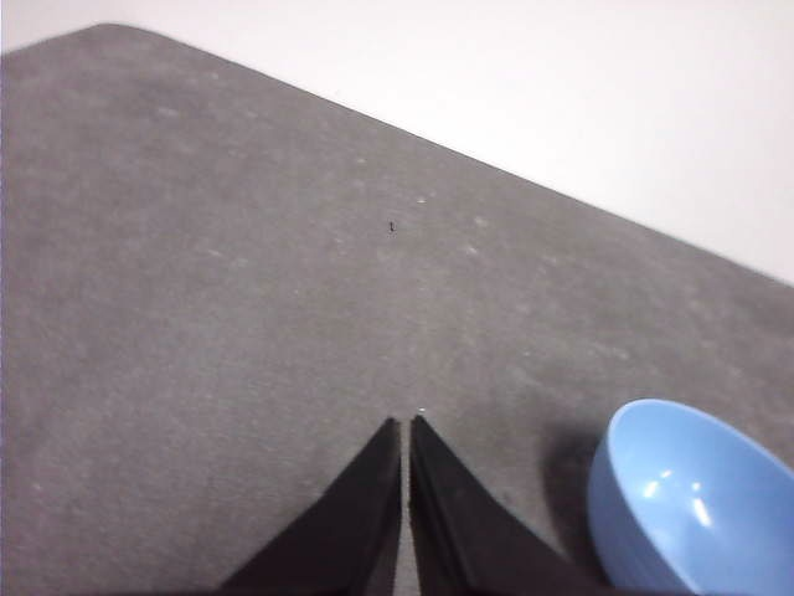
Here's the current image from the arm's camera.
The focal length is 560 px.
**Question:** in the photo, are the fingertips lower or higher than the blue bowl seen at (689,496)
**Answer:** Higher.

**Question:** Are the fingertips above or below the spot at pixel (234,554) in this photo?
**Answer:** Above.

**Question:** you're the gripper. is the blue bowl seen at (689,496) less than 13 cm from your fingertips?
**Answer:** No.

